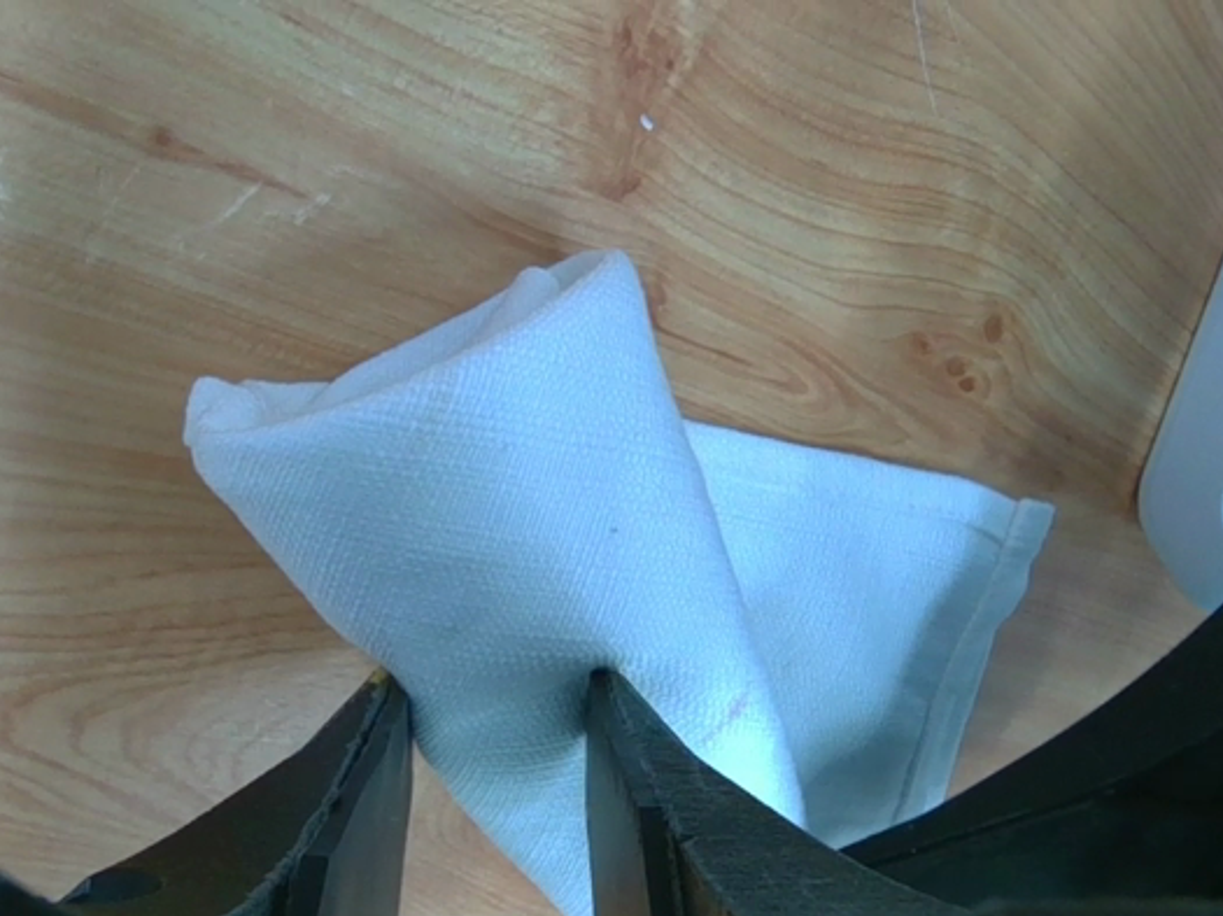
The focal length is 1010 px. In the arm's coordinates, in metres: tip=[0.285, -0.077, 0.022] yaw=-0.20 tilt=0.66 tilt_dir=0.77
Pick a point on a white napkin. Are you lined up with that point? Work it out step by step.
White napkin: at (534, 534)
Where the gripper would land, going straight down: (497, 692)
Offset right in the image ≈ 0.002 m
Offset up in the image ≈ 0.027 m
Image right, in the arm's axes = (cos(yaw), sin(yaw)) = (cos(-0.20), sin(-0.20)) = (0.980, -0.199)
Image up, in the arm's axes = (-sin(yaw), cos(yaw)) = (0.199, 0.980)
Move = offset right × image right + offset up × image up = 0.002 × (0.980, -0.199) + 0.027 × (0.199, 0.980) = (0.007, 0.026) m
Target = tip + move = (0.285, -0.077) + (0.007, 0.026) = (0.292, -0.051) m
Distance to move = √(0.007² + 0.026²) = 0.027 m
Lined up (within 0.02 m)? 0.027 ≥ 0.02, so no
